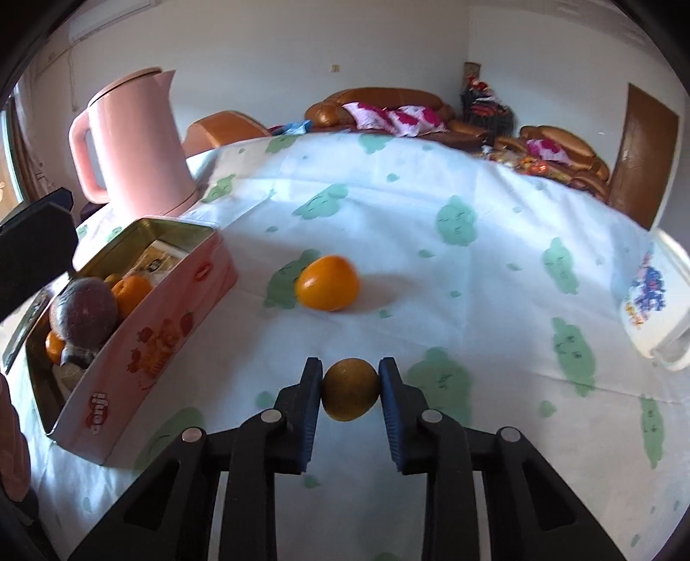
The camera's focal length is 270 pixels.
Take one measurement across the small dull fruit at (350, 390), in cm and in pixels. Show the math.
Actual span ≈ 2.5 cm
Endpoints: (331, 365), (366, 412)
Span in the image = √((366 − 331)² + (412 − 365)²) = 59 px
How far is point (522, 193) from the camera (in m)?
0.227
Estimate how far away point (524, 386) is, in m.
0.128
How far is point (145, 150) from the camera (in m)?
0.223
